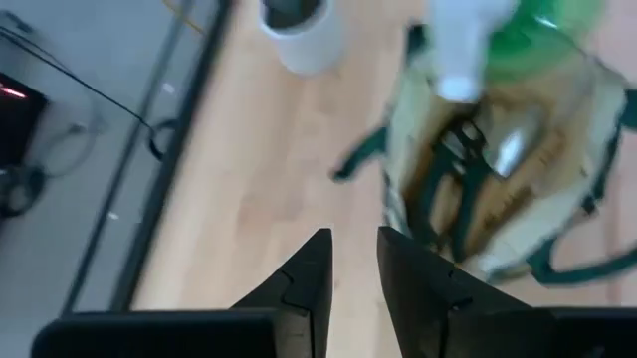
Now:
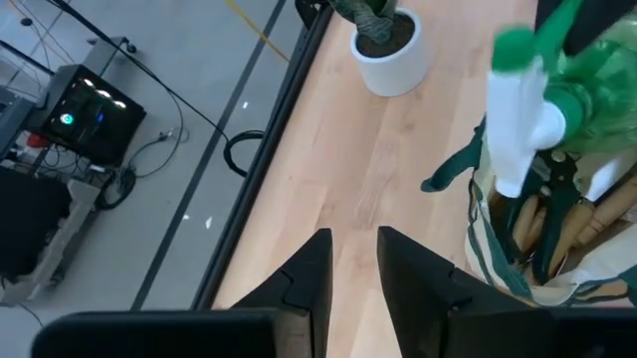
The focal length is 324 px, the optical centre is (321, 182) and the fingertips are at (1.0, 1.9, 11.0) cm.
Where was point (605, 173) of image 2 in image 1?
[512, 145]
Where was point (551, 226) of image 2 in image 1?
[464, 204]
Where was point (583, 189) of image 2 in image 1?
[491, 162]
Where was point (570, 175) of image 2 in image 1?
[479, 149]
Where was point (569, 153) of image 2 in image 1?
[480, 128]
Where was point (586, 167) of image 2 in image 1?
[494, 141]
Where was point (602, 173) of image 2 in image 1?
[509, 145]
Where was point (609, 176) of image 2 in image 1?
[517, 148]
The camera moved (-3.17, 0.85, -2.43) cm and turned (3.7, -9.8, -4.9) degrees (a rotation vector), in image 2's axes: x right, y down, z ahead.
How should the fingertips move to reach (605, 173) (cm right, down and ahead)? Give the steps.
Match in image 1: (512, 145)
Lens distortion: small, but the point shifts too little to triangulate reliably
Estimated depth ≈ 24.0 cm
Right of the camera ≈ 21.4 cm
Down from the camera ≈ -0.7 cm
Offset = (right, down, depth) − fingertips = (21.4, -0.7, 24.0) − (1.0, 1.9, 11.0) = (20.4, -2.6, 13.0) cm
Between the fingers? no
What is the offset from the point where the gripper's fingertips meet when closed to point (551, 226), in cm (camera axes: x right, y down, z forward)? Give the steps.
Match in image 1: (464, 204)
Lens distortion: small, but the point shifts too little to triangulate reliably
Estimated depth ≈ 24.7 cm
Right of the camera ≈ 17.9 cm
Down from the camera ≈ 3.4 cm
Offset = (right, down, depth) − fingertips = (17.9, 3.4, 24.7) − (1.0, 1.9, 11.0) = (16.9, 1.5, 13.7) cm
Between the fingers? no
